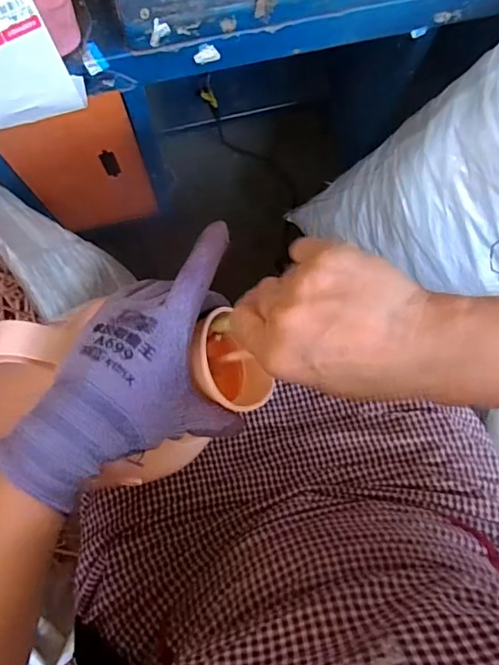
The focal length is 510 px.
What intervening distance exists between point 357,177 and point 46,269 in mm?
446

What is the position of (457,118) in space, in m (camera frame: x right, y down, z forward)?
(0.224, -0.233, 0.548)

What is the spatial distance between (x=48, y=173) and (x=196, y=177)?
36.4cm

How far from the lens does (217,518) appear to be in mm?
472

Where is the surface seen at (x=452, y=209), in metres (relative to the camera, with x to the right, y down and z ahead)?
(0.229, -0.140, 0.580)

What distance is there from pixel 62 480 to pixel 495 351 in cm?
22.0

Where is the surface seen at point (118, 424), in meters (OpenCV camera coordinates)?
(-0.071, 0.049, 0.279)

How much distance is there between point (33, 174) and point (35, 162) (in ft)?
0.097

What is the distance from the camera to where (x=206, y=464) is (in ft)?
1.654

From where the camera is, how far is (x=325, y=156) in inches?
35.94

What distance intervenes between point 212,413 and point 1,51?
0.295 meters

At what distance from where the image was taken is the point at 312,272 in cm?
26.1

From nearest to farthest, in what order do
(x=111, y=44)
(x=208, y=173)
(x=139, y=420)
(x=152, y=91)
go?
(x=139, y=420), (x=111, y=44), (x=152, y=91), (x=208, y=173)

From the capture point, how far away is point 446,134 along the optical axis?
563mm

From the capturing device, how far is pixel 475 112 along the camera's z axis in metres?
0.523

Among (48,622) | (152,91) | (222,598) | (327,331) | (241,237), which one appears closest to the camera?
(327,331)

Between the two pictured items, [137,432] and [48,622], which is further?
[48,622]

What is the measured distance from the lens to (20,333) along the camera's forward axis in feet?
1.038

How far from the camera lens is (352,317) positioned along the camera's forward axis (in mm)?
256

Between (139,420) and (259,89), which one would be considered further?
(259,89)

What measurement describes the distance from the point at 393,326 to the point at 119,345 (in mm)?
149

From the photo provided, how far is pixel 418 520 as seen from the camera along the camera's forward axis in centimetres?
41.9
